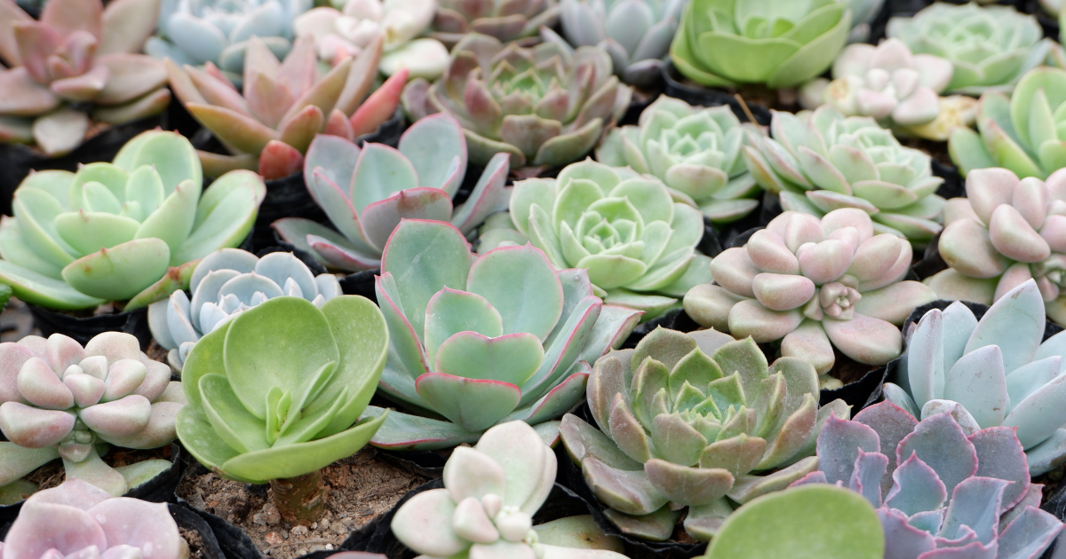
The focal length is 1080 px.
Width across the succulent rosette located at (694,430), please.
a. 76 millimetres
b. 48 millimetres
a
Could you tell me how long the pale green succulent located at (689,155) is in the real world?
a. 115 millimetres
b. 31 millimetres
c. 16 millimetres
d. 59 millimetres
d
Which is more close to camera, the red-tinged leaf located at (379,105) or the pink-tipped succulent located at (815,288)?
a. the red-tinged leaf
b. the pink-tipped succulent
b
Which is further into the scene, the pale green succulent located at (689,155) or the succulent rosette located at (694,430)?
a. the succulent rosette
b. the pale green succulent
b
how far is the succulent rosette located at (694,430) from the bright green succulent located at (611,233) in real life
a. 41 millimetres
b. 100 millimetres
c. 64 millimetres
d. 156 millimetres
b
I need the length of the pink-tipped succulent located at (815,288).
a. 155 millimetres
b. 18 millimetres
c. 37 millimetres
d. 76 millimetres
d
